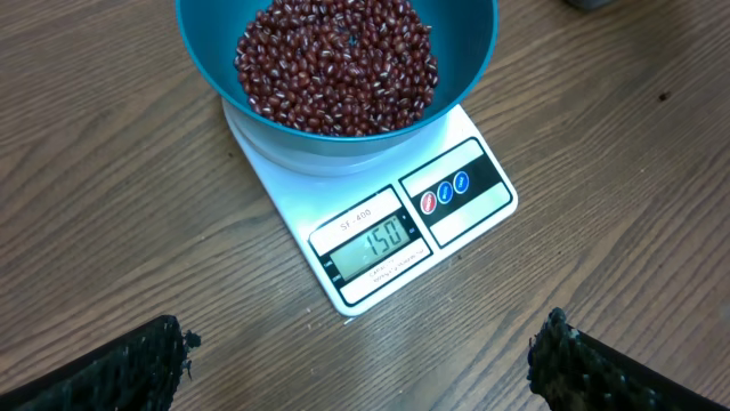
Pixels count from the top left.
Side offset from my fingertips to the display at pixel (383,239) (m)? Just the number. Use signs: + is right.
0.012
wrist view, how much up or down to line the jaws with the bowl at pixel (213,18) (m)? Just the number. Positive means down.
-0.076
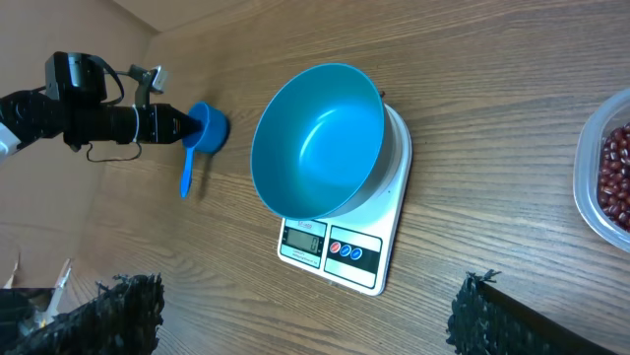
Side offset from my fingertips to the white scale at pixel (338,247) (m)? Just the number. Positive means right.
0.028
